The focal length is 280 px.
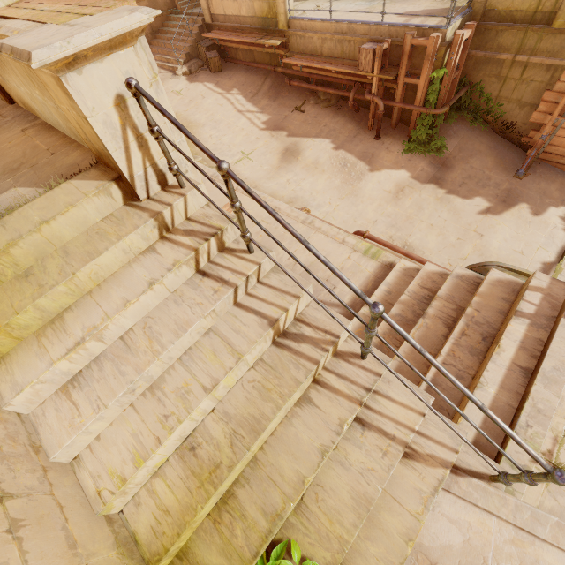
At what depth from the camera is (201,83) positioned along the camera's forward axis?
1328cm

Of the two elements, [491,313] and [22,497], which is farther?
[491,313]

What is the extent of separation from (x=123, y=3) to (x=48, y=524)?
380cm

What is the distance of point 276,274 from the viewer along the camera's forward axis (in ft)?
9.60

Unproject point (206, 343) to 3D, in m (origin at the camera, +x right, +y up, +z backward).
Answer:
(-0.70, -0.56, -2.57)

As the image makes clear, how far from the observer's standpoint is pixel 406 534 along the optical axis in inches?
92.5

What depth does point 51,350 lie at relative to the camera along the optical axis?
2.28 meters

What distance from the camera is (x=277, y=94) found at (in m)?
12.4

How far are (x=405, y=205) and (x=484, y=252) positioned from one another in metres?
2.69

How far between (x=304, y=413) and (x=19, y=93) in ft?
18.8

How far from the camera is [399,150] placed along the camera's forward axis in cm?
1025

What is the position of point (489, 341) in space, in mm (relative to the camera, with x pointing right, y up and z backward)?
(2903, -823, -3961)

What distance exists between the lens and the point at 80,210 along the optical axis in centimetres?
265

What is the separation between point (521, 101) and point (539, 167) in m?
2.24

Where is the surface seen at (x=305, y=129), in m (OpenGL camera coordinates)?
(0.91, 6.19, -11.42)

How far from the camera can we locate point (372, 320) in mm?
2096

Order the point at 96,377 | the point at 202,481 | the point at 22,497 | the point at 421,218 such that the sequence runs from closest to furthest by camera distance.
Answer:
the point at 22,497 < the point at 202,481 < the point at 96,377 < the point at 421,218

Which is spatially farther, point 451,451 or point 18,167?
point 18,167

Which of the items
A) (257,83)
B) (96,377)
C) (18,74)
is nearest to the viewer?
(96,377)

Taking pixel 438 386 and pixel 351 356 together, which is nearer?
pixel 351 356

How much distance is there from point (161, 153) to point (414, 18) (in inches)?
427

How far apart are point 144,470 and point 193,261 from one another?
1736mm

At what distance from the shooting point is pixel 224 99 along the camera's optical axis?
12664 millimetres
